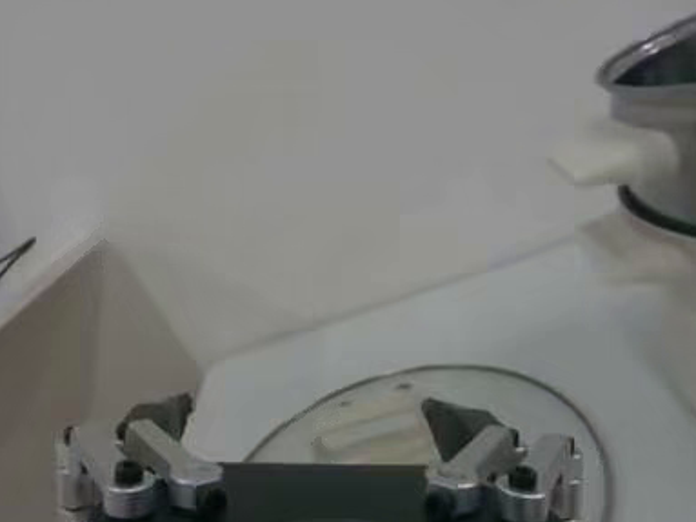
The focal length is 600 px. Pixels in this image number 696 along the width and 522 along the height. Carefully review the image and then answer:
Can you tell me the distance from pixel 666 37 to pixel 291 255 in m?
0.417

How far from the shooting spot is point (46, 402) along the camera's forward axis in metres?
0.740

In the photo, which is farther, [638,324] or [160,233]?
[160,233]

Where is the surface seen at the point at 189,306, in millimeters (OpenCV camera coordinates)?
(-193, 55, 712)

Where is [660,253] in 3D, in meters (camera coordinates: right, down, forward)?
(0.164, -0.004, 0.332)

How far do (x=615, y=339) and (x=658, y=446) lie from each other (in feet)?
0.406

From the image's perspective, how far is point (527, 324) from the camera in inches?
22.24

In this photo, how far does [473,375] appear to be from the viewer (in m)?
0.522

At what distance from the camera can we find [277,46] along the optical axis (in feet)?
2.015

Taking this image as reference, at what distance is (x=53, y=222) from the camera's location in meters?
0.672

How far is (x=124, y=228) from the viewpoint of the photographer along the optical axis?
67.7 cm

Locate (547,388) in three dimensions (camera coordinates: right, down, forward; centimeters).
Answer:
(15.2, 9.8, 47.6)

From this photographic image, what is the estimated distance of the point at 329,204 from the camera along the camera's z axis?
0.672 metres

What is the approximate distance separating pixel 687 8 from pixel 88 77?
0.603 metres

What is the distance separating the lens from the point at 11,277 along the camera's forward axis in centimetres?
57.3

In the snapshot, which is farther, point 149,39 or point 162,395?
point 162,395

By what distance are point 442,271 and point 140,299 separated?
361mm

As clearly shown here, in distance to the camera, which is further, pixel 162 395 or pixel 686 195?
pixel 162 395

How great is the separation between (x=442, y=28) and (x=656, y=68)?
0.846 ft

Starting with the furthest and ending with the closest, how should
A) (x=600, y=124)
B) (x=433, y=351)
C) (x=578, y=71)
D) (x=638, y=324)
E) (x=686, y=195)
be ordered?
(x=578, y=71) → (x=433, y=351) → (x=638, y=324) → (x=600, y=124) → (x=686, y=195)

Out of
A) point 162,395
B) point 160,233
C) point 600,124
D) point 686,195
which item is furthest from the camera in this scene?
point 162,395

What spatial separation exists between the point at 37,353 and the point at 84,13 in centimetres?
41.2

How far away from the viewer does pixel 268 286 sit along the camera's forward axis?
2.311ft
